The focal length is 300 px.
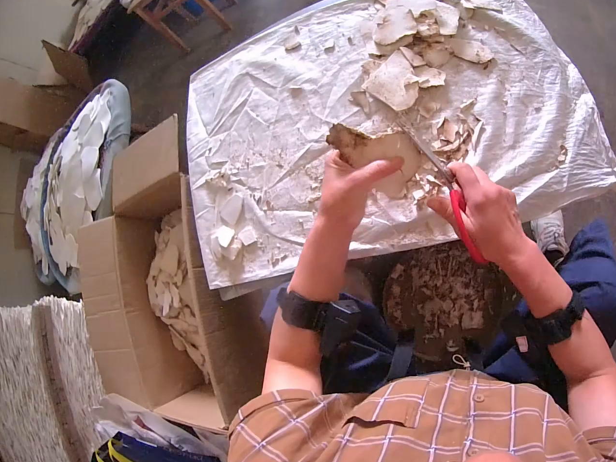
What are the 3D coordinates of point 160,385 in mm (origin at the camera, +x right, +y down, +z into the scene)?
(-526, 496, 823)

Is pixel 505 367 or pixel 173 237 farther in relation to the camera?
pixel 173 237

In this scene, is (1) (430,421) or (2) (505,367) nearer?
(1) (430,421)

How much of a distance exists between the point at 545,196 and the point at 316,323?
410 millimetres

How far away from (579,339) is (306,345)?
0.323 meters

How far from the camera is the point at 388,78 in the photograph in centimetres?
47.6

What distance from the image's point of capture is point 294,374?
13.21 inches

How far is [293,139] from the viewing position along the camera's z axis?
22.08 inches

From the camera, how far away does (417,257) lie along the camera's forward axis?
0.712 metres

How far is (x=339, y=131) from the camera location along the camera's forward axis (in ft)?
0.996

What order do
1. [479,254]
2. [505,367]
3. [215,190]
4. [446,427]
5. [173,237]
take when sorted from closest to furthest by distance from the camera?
1. [446,427]
2. [479,254]
3. [505,367]
4. [215,190]
5. [173,237]

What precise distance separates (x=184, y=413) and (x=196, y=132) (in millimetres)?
789

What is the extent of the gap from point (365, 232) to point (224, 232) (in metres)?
0.289

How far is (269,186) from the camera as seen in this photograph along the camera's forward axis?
57.0cm

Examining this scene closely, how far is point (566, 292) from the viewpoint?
23.0 centimetres

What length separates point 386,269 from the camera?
2.419ft

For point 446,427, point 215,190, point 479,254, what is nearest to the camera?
point 446,427

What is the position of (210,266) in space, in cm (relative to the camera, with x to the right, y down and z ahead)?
(-21.1, 7.2, 61.5)

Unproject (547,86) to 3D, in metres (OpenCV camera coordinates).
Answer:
(0.421, -0.286, 0.369)

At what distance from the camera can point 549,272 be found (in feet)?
0.788

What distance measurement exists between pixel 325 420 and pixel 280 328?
126mm

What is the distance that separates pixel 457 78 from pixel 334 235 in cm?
38.2

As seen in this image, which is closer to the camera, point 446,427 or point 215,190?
point 446,427
